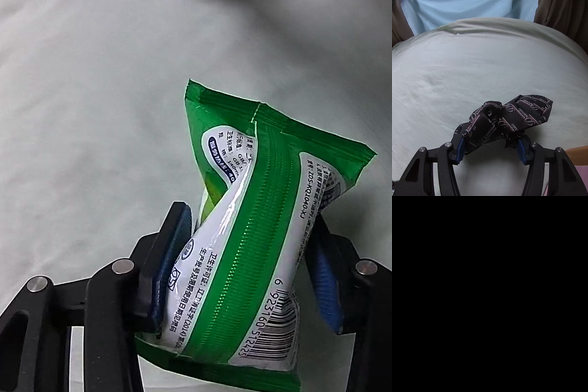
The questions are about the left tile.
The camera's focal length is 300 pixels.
depth of the pale green bedsheet at pixel (26,128)
Give it in centimetres. Round it. roughly 16 centimeters
Quick one: the spot at (365,245) nearer the lens than the green wipes packet at pixel (259,235)? no
depth of the spot at (219,255)
Give it in centimetres. Round it. roughly 8 centimeters
How much distance separates the camera from the spot at (224,338)? Give it in centimetres. Round it. roughly 8 centimeters
